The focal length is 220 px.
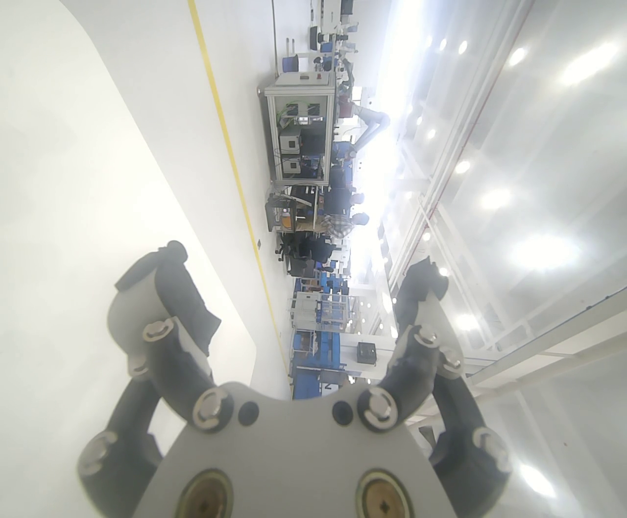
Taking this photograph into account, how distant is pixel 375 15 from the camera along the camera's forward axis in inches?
178.33

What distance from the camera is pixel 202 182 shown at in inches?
61.95

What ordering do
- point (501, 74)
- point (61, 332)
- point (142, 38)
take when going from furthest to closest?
point (501, 74)
point (142, 38)
point (61, 332)

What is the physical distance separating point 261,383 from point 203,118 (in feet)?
11.75

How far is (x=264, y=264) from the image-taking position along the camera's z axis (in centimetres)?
332.4

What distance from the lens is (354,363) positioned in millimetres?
6360

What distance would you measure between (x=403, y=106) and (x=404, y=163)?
1.35 metres

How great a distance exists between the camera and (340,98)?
9.628ft

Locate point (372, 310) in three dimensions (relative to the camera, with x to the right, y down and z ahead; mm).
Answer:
(2275, 1692, 6984)

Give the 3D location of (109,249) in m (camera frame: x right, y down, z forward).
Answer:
(-0.235, -0.010, 0.268)

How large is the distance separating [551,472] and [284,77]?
6.82 m

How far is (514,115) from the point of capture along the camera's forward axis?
155.53 inches

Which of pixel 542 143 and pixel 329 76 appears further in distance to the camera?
pixel 542 143

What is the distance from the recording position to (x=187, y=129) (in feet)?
4.57

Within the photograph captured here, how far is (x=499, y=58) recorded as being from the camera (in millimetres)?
4103

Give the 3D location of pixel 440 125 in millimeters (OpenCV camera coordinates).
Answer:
(3439, -3245, 5402)

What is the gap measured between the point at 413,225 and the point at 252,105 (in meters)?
5.32

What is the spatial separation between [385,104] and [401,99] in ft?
1.39

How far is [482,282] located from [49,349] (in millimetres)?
5888

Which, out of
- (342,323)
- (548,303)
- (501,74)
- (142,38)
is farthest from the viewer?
(342,323)

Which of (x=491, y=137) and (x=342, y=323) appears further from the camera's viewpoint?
(x=342, y=323)

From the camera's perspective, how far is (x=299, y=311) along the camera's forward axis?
20.207ft

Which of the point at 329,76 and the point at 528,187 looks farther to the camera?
the point at 528,187
